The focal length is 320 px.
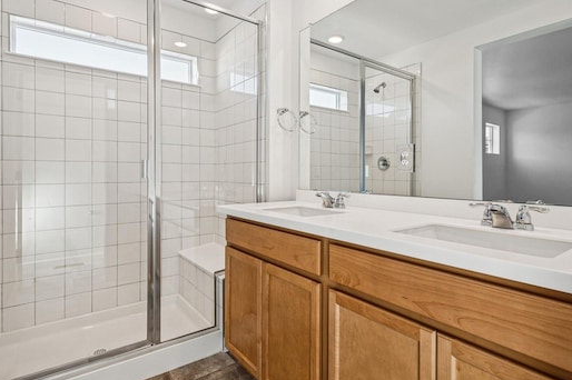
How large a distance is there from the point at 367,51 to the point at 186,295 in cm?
191

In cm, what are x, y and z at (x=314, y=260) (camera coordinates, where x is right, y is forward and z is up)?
(11, 116, -25)

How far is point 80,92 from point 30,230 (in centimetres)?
91

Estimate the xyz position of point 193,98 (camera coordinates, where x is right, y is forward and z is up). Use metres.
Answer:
(-0.69, 2.39, 0.69)

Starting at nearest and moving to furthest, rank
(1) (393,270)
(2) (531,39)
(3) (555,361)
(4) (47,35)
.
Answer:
(3) (555,361)
(1) (393,270)
(2) (531,39)
(4) (47,35)

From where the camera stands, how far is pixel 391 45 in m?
1.57

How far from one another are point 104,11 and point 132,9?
0.21 m

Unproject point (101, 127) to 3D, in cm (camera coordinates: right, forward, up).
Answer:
(-123, 219, 43)

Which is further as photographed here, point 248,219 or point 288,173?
point 288,173

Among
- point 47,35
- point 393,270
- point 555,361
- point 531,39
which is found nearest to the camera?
point 555,361

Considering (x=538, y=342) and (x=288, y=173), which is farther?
(x=288, y=173)

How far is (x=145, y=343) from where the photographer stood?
185 cm

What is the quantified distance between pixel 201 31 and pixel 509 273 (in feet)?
7.98

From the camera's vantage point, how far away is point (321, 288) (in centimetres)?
115

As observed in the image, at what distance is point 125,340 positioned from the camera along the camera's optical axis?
1975 millimetres

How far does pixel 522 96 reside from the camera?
1.11 meters

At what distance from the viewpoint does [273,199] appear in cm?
223

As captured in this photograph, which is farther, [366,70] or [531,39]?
[366,70]

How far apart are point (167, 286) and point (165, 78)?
4.59 ft

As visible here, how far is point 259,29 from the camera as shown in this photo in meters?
2.29

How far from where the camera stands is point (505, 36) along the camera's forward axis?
115 cm

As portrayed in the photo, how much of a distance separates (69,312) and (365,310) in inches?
81.6

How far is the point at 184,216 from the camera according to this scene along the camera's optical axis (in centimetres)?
232
